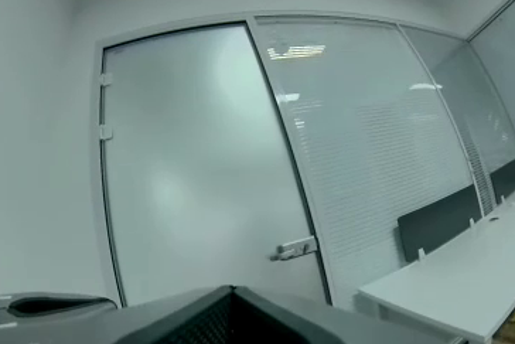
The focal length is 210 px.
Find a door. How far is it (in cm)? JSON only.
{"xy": [190, 166], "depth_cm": 90.9}
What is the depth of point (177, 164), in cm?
90.7
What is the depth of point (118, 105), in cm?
95.3
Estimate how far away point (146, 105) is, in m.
0.96
